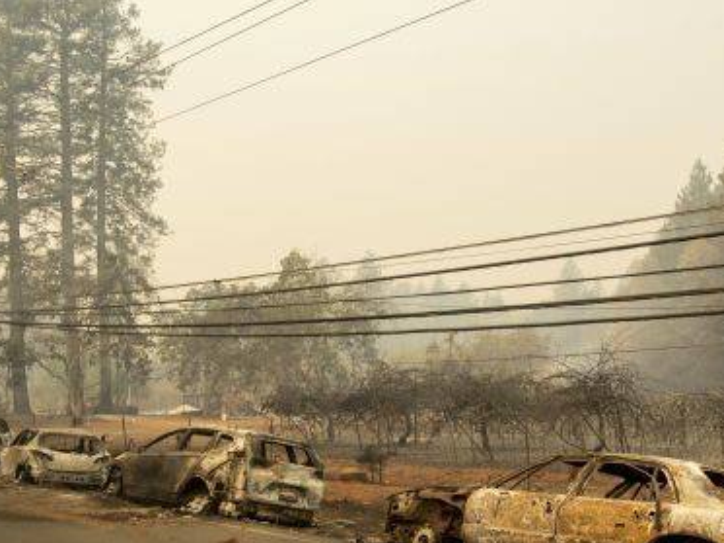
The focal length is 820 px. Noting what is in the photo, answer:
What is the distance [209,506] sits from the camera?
1371 centimetres

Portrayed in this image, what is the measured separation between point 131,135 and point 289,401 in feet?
90.8

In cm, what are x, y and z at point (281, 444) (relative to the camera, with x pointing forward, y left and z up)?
(1374, 136, -293)

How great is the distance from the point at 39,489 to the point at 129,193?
38572 mm

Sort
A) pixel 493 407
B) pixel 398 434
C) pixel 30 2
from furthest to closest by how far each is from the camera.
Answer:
pixel 30 2, pixel 398 434, pixel 493 407

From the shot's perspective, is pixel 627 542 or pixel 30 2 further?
pixel 30 2

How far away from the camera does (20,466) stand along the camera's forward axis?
18853 mm

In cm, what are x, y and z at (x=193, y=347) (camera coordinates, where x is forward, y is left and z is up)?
(5295, 1077, -494)

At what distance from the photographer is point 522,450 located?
104ft

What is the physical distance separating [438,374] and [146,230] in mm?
27781

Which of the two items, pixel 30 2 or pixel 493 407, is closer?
pixel 493 407

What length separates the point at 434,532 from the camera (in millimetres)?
10066

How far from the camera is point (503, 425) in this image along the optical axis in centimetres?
2936

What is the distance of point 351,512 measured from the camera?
16.6 meters

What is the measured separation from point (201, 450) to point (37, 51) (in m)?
46.8

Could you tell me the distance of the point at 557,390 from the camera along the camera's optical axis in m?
28.0

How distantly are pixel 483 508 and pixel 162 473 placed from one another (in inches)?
285

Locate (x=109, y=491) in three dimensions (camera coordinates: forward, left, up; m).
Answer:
(16.35, 5.02, -4.41)

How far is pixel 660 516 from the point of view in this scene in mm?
7791

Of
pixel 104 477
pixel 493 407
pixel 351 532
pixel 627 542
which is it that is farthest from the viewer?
pixel 493 407

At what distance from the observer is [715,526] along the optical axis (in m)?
7.38

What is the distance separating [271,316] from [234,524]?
3690cm
